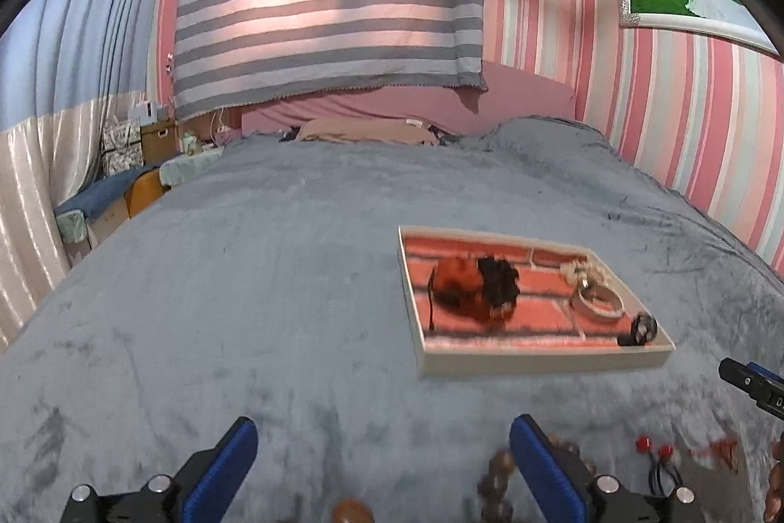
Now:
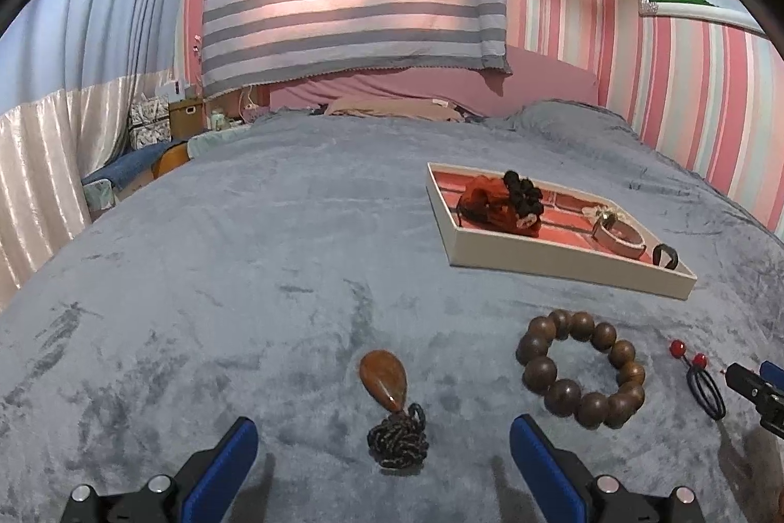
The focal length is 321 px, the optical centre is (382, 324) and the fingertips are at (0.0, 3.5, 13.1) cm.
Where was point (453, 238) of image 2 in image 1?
[421, 353]
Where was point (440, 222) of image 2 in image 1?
[410, 313]
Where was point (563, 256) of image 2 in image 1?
[534, 359]
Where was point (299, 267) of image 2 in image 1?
[265, 376]
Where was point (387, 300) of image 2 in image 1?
[355, 432]
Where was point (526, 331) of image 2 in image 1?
[488, 467]
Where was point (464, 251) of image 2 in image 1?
[433, 365]
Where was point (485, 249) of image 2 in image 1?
[455, 361]
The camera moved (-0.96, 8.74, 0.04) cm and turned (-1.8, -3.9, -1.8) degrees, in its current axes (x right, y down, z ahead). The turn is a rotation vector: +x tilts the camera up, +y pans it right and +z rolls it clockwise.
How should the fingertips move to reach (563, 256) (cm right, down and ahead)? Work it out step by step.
Same point in image 1: (534, 359)
Lens distortion: too large to triangulate
Depth ≈ 24.6 cm
Right of the camera ≈ 16.0 cm
Down from the camera ≈ -6.0 cm
From the fingertips = (right, down, depth) − fingertips = (16.0, -6.0, 24.6) − (0.0, 3.5, 13.1) = (16.0, -9.5, 11.5) cm
Between the fingers? no
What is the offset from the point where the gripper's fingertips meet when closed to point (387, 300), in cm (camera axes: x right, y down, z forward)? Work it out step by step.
Same point in image 1: (355, 432)
Lens distortion: small
With the camera's turn undone = (355, 432) rotated by (1.8, 3.9, 1.8) degrees = (374, 420)
Parallax in y = 420 − 300 = 120 px
Pixels from centre = 420 − 324 = 96 px
Depth = (focal length × move down − pixels from centre × move ahead) / parallax = (321 × 8.74 − 96 × 0.04) / 120 = (2805.54 − 3.84) / 120 = 2801.7 / 120 = 23.3 cm
Right of the camera = (x − centre x) × depth / focal length = (387 − 382) × 23.3 / 321 = 0.4 cm
Down from the camera = (y − centre y) × depth / focal length = (300 − 324) × 23.3 / 321 = -1.7 cm
From the fingertips = (right, down, depth) − fingertips = (0.4, -1.7, 23.3) − (0.0, 3.5, 13.1) = (0.4, -5.2, 10.2) cm
Between the fingers? no
